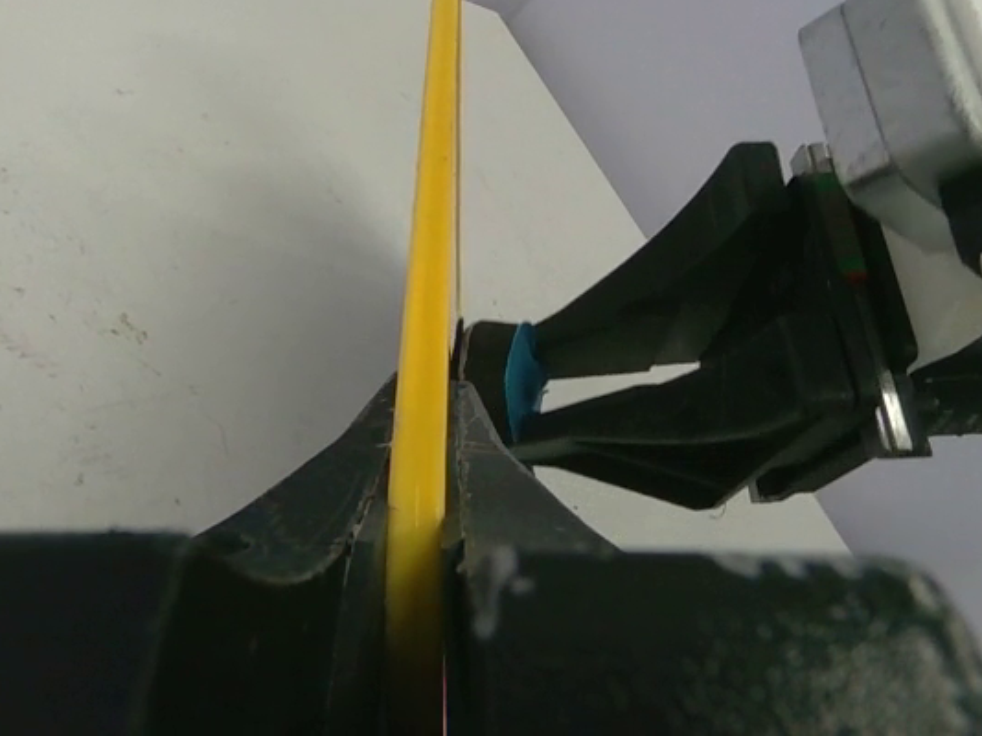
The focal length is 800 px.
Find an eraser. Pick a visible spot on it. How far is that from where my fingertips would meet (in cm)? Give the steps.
Where the fingertips would meet: at (433, 395), depth: about 14.9 cm
Eraser: at (525, 372), depth: about 25.0 cm
Ahead = object depth - fingertip depth = 25.0 - 14.9 = 10.1 cm
Right of the fingertips: about 2.5 cm
Down from the fingertips: about 0.4 cm
Straight-line distance = sqrt(ahead^2 + right^2 + down^2) = sqrt(10.1^2 + 2.5^2 + 0.4^2) = 10.4 cm
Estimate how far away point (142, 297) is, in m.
0.360
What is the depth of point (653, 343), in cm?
24.8
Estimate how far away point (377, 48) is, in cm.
65.5
